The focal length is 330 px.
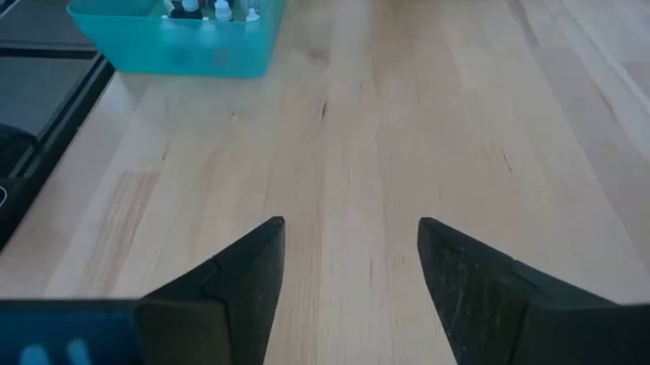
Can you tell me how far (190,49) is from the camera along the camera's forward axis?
1.056ft

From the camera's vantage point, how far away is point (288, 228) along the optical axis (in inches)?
9.91

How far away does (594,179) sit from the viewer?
281 millimetres

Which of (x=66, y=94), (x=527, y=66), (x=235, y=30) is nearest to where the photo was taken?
(x=235, y=30)

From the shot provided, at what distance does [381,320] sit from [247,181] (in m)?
0.149

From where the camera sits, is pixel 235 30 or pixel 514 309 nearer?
pixel 514 309

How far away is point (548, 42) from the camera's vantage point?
0.396 metres

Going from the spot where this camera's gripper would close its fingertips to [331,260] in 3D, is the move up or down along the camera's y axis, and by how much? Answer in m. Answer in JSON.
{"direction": "down", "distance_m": 0.039}

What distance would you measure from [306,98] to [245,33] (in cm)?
8.2

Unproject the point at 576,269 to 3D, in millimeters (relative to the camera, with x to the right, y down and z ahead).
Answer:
(183, 64, 236)

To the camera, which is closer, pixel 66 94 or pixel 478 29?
pixel 66 94

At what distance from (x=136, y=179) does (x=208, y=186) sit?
62 millimetres

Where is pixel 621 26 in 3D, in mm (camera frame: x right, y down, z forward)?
(378, -196, 416)

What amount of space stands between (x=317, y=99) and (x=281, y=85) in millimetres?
43

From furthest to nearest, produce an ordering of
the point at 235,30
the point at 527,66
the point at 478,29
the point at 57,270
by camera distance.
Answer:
the point at 478,29, the point at 527,66, the point at 235,30, the point at 57,270

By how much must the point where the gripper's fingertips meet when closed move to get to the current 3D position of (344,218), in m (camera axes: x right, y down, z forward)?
(0.006, 0.011, 0.148)

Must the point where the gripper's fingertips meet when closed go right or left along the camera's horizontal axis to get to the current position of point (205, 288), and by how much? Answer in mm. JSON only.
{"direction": "left", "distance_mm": 33}

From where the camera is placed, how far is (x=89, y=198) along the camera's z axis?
0.868ft

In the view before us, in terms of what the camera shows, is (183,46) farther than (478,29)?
No

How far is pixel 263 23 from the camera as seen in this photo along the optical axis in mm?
311

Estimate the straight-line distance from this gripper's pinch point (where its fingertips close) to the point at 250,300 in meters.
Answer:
0.047

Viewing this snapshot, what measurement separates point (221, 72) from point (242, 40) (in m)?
0.048

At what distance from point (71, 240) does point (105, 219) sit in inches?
1.02

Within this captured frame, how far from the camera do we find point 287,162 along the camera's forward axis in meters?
0.287

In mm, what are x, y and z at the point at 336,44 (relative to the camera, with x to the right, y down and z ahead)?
(16, -161, 387)

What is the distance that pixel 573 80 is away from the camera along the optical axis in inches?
14.00

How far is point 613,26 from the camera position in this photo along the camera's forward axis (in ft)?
1.366
